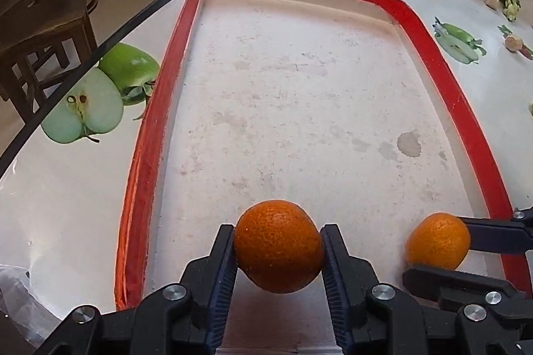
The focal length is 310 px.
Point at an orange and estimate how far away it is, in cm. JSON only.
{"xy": [277, 242], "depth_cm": 9.9}
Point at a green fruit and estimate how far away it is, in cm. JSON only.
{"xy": [132, 69], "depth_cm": 19.2}
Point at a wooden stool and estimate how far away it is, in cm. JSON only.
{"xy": [37, 28], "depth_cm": 67.7}
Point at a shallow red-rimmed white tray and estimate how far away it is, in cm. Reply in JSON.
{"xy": [314, 92], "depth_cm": 20.8}
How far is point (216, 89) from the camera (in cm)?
19.5
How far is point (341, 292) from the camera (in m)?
0.079
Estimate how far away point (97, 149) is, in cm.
16.0
